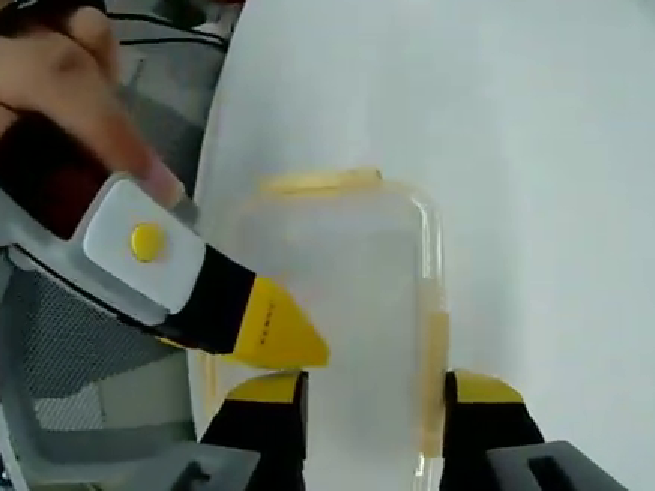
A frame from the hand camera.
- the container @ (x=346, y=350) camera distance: 198 millimetres
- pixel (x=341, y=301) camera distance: 205 millimetres
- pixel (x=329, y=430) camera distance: 193 millimetres
